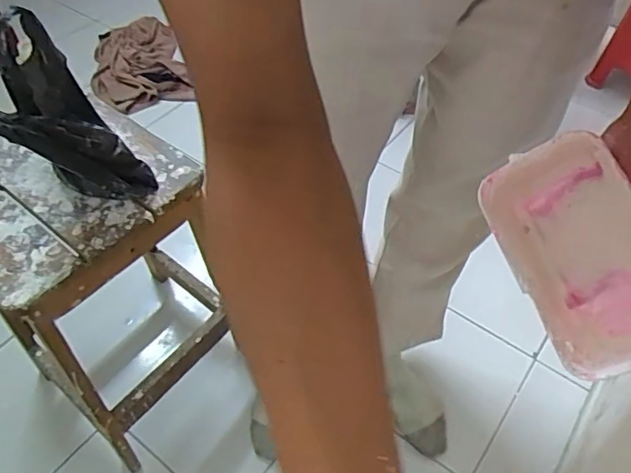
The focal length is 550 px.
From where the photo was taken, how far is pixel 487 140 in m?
0.619

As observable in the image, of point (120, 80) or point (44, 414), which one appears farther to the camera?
point (120, 80)

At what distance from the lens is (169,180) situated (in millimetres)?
738

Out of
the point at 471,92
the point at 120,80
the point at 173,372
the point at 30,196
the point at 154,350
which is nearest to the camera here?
the point at 471,92

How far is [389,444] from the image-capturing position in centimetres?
27.1

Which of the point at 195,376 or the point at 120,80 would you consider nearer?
the point at 195,376

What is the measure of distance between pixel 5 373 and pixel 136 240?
658mm

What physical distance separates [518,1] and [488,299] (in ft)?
2.645

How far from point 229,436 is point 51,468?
1.053 ft

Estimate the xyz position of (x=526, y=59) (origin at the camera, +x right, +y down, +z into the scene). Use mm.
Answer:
(217, -182, 553)

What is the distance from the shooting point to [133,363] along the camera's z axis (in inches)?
44.93

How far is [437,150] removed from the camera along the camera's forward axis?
668 millimetres

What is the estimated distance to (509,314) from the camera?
118.3cm

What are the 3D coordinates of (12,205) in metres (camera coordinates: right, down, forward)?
(-0.394, -0.041, 0.716)

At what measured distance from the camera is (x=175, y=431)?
1019 millimetres

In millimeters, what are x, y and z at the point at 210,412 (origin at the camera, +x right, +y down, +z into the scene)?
(-207, 347, 1091)

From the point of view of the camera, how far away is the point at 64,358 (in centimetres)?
72.4

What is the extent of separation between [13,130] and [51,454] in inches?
26.97

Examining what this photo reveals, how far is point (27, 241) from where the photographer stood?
0.673 metres

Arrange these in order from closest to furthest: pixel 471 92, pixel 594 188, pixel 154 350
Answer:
pixel 594 188, pixel 471 92, pixel 154 350

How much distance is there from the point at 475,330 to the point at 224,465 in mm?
574

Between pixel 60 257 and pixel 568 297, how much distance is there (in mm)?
558

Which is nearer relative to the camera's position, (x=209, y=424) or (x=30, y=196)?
(x=30, y=196)
